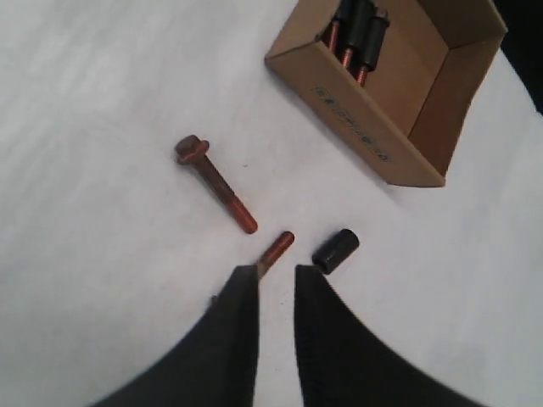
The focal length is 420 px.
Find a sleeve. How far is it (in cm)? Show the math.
Location: (334, 250)
Endpoints: (325, 241), (343, 259)
Size in the image = √((343 - 325)² + (259 - 241)²) = 25 px
Actual size ≈ 1.8 cm
Depth = focal length · actual size / size in the image = 420 · 1.8 / 25 = 30.2 cm
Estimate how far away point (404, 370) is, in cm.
6.8
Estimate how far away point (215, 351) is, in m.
0.075
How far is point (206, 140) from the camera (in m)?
0.222
